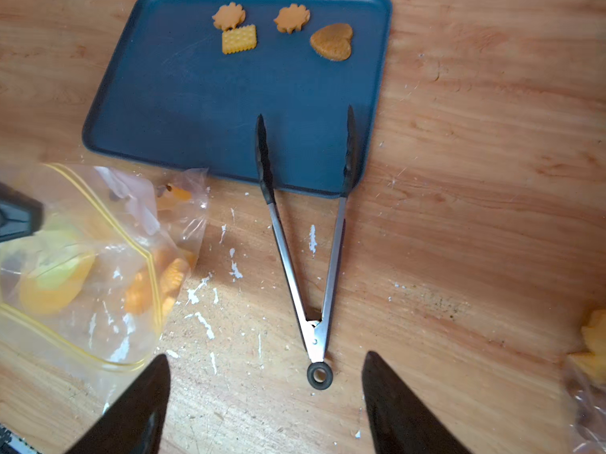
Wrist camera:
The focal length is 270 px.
Q: What's the lateral misalignment of the yellow rectangle relative to the jaws? Measure in m. Return JSON. Use signs: + is left.
A: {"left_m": 0.041}
Q: Q: in the gripper frame, how should the end effector translate to align with the brown heart? Measure in m. Return JSON. Positive means left and up.
A: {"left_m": -0.077, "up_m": 0.117}
Q: up or down, tool frame, gripper line to the blue tray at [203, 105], how far
Measure in m. Return JSON. Count up as positive.
A: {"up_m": 0.049}
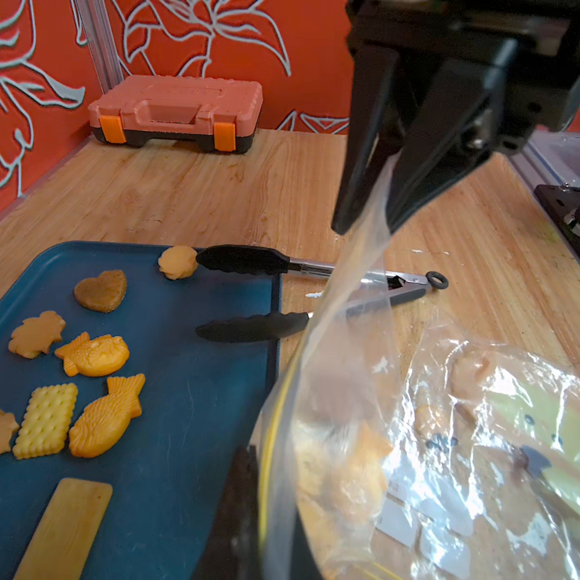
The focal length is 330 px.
Q: What's the lateral misalignment of the blue tray at [195, 452] relative to the jaws? Measure in m. Return JSON. Count left as positive.
A: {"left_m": 0.048}
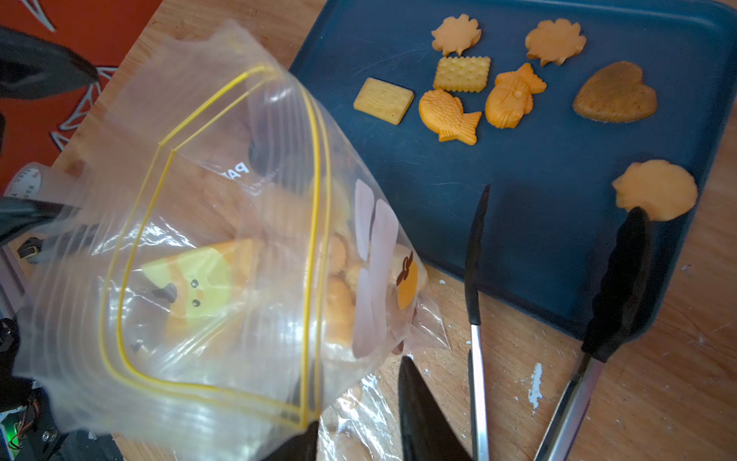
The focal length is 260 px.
Q: What's the lateral misalignment of the blue tray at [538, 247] relative to the jaws? Measure in m. Return JSON. Positive means left.
A: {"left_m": -0.139}
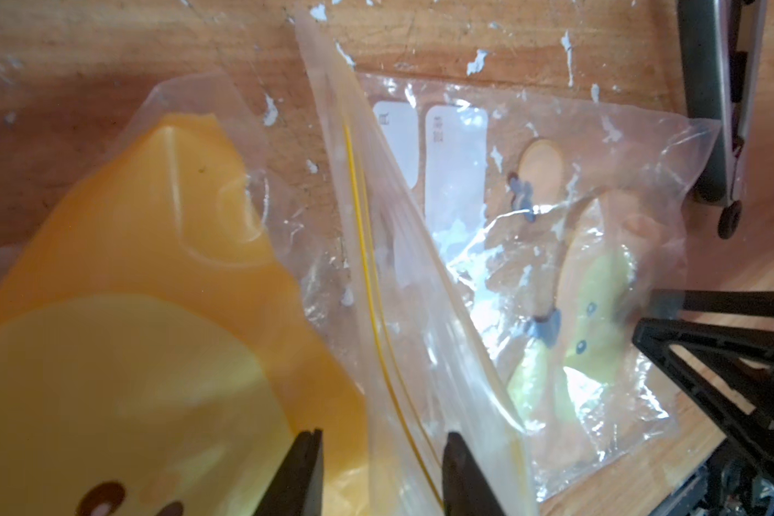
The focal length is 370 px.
Q: What's the lateral misalignment of the resealable bag at [477, 242] relative to the jaws? Measure in m. Return JSON. Use signs: + is left.
A: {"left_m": -0.037}
